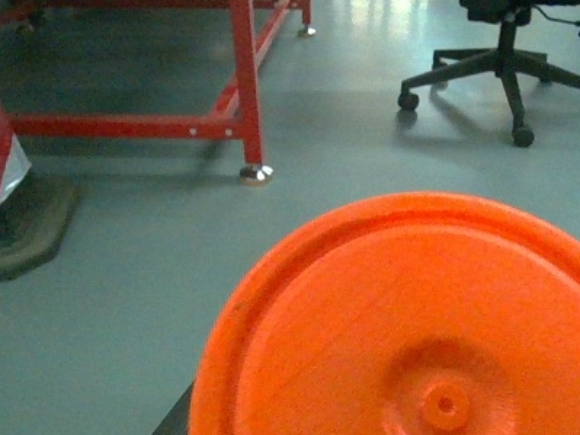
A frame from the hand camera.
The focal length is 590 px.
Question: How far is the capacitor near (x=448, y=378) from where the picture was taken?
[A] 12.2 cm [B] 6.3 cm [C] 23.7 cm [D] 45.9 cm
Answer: [B] 6.3 cm

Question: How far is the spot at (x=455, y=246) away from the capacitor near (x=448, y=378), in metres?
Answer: 0.015 m

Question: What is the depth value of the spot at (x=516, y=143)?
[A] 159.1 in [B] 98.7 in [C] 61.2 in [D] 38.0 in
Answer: [C] 61.2 in

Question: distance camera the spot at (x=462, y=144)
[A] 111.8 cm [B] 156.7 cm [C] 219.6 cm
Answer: [B] 156.7 cm

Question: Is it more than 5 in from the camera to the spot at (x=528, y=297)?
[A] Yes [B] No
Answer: [B] No

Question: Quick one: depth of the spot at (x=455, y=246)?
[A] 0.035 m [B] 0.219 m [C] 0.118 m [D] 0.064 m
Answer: [D] 0.064 m

